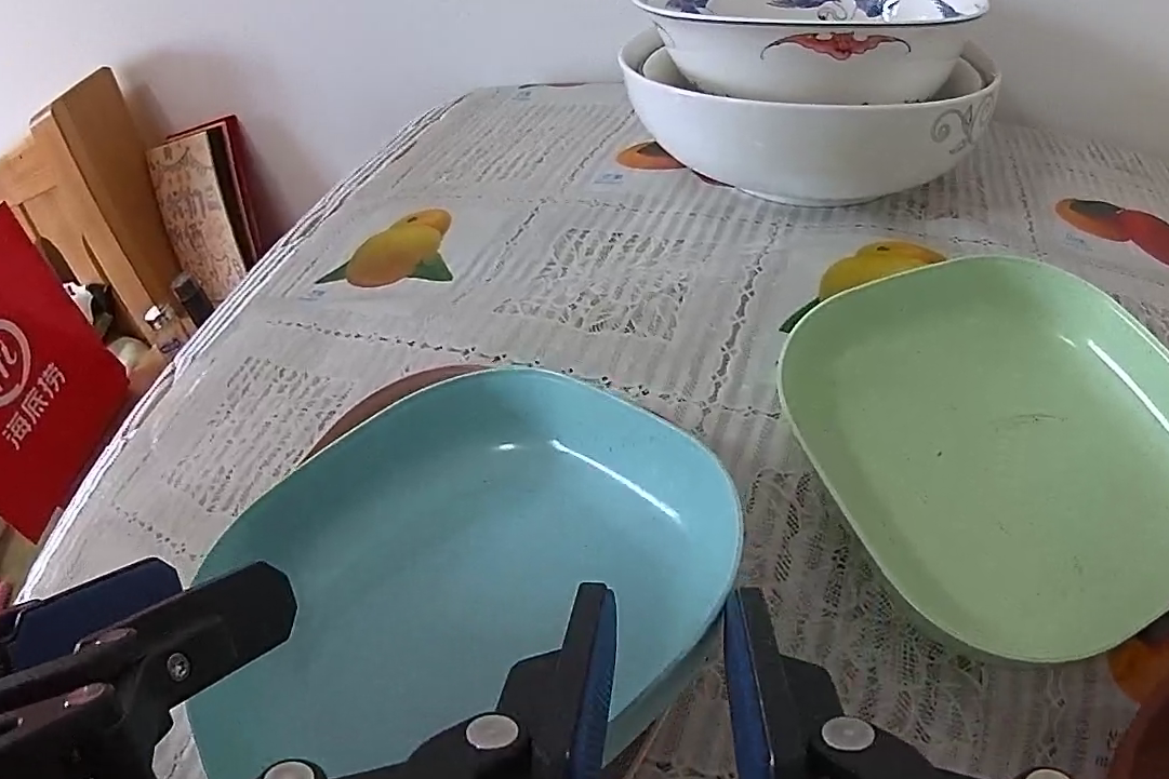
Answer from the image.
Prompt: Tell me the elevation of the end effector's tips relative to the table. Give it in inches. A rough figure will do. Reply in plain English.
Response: To bring its tips level with the table, the hand must descend 2 inches.

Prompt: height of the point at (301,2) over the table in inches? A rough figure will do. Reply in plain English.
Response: Measured up from the table, the point at (301,2) is at 5 inches.

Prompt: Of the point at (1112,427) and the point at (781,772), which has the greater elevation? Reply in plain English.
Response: The one that's higher is the point at (781,772).

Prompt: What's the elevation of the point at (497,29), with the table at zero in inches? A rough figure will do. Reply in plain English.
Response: The point at (497,29) is 2 inches above the table.

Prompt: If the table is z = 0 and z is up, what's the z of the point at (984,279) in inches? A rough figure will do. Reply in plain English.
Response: Relative to the table, the height of the point at (984,279) is 1 inch.

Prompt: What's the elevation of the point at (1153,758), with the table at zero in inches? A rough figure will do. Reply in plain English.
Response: Relative to the table, the height of the point at (1153,758) is 1 inch.

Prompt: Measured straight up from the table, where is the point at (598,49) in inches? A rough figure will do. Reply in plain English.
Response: The point at (598,49) is 1 inch above the table.

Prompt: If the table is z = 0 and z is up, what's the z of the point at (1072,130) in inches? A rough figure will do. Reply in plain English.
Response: Relative to the table, the height of the point at (1072,130) is 0 inches.

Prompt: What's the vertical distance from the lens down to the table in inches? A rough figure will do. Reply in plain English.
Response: The camera is 7 inches above the table.

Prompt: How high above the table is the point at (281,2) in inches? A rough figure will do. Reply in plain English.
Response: Measured up from the table, the point at (281,2) is at 5 inches.

